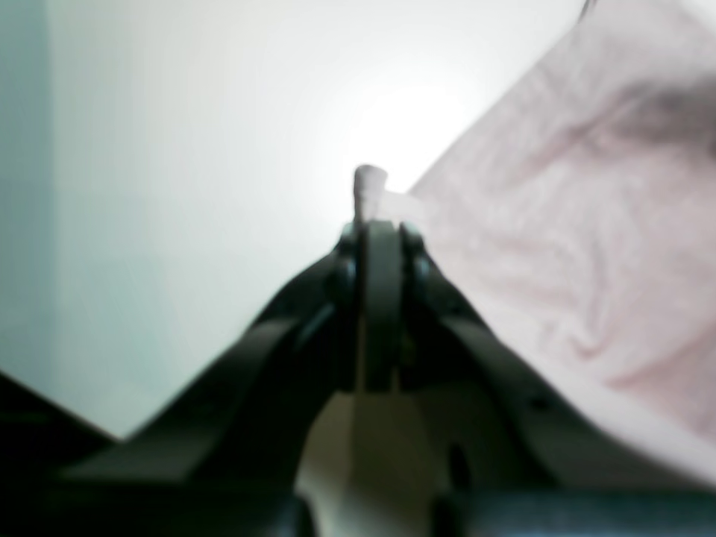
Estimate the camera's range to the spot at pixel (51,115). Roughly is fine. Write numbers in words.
twenty-one centimetres
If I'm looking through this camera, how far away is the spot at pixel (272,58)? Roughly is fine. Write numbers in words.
twenty-three centimetres
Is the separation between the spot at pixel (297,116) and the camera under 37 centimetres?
yes
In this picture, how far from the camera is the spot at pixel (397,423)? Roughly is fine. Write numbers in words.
nineteen centimetres
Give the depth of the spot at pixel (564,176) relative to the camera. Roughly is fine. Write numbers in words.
twenty-three centimetres
